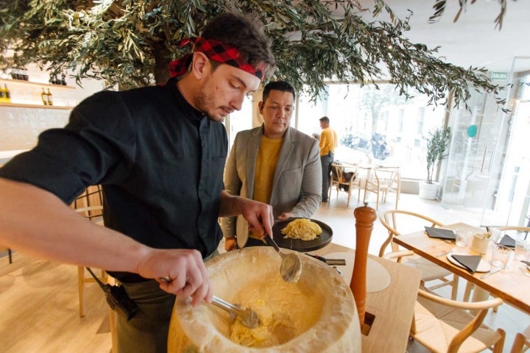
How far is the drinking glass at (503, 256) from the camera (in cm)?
183.5
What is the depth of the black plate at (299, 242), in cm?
136.6
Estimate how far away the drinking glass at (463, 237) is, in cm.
211.5
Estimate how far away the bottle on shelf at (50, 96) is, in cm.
384.0
